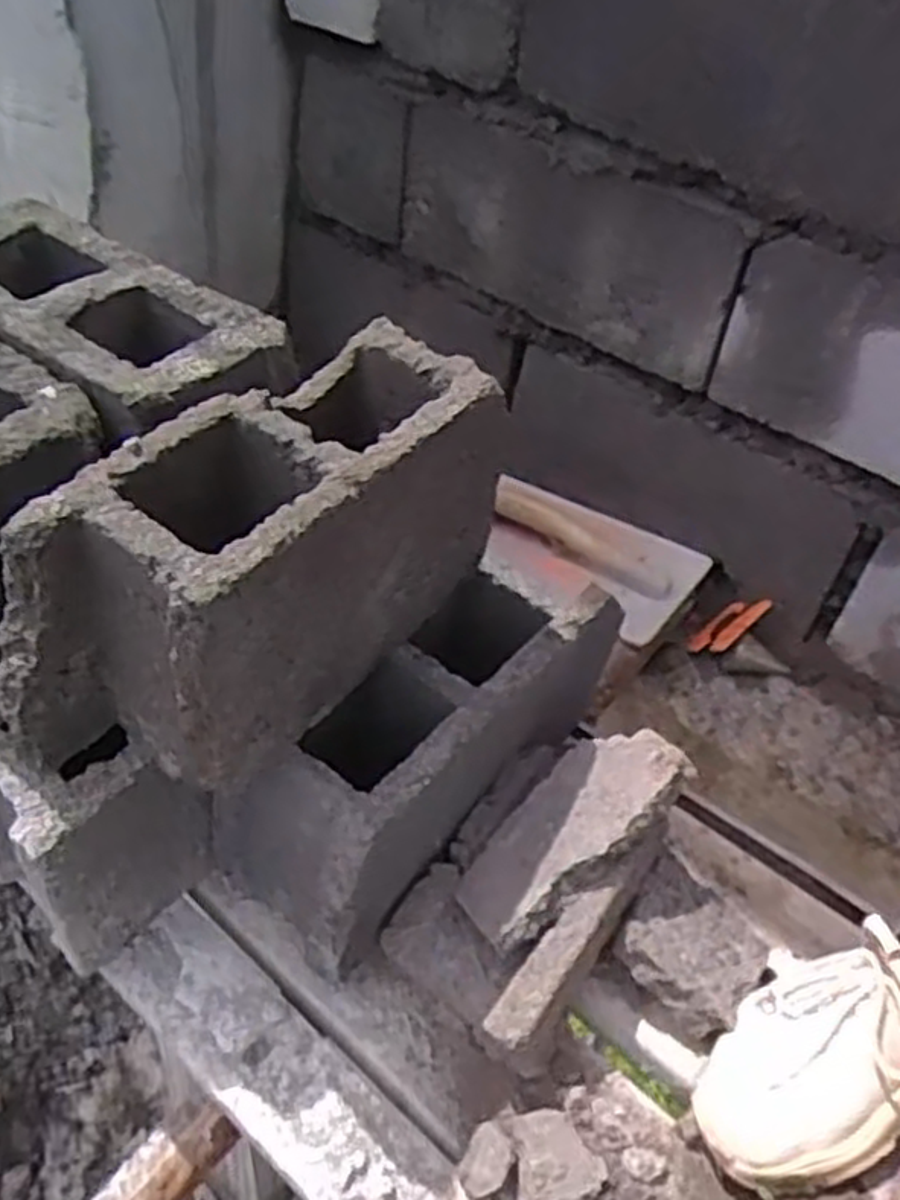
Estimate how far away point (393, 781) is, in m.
0.702
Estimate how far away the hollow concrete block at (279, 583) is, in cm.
62.4
